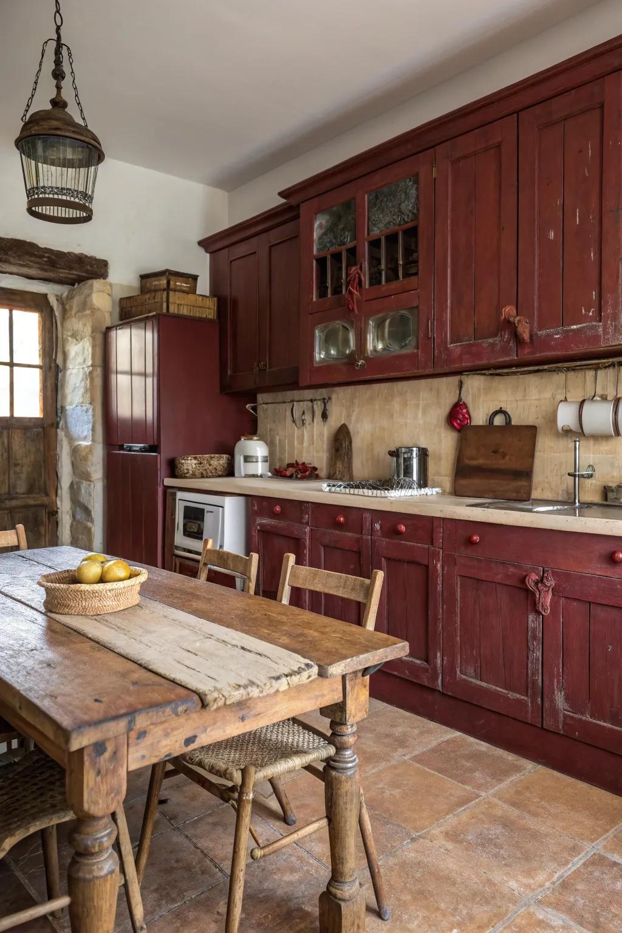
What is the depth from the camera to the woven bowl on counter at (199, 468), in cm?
425.8
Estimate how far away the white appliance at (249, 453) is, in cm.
435.5
